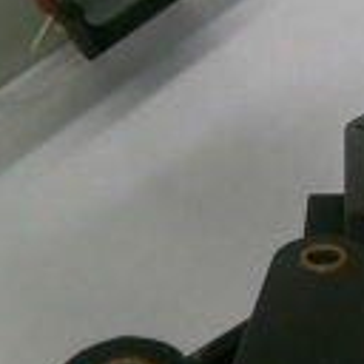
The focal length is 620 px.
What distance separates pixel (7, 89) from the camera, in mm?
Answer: Pixel (7, 89) appears at a camera distance of 137 millimeters.
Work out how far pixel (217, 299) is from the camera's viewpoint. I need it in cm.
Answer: Pixel (217, 299) is at a depth of 12.4 centimeters.
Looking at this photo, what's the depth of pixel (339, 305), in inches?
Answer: In this image, the depth of pixel (339, 305) is roughly 2.5 inches.
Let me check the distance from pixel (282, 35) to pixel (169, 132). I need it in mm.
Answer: The straight-line distance between pixel (282, 35) and pixel (169, 132) is 33 millimeters.
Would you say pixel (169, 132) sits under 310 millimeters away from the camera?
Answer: Yep
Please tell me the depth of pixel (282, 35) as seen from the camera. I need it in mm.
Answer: From where the picture was taken, pixel (282, 35) is about 135 millimeters away.
